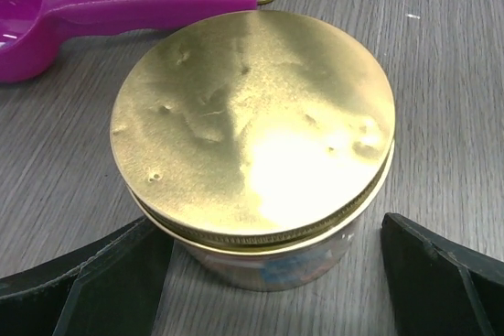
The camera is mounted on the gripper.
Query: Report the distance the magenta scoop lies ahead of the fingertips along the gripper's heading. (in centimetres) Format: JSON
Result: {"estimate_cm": 9.6}
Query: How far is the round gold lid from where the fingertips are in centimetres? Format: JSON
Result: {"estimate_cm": 6.1}
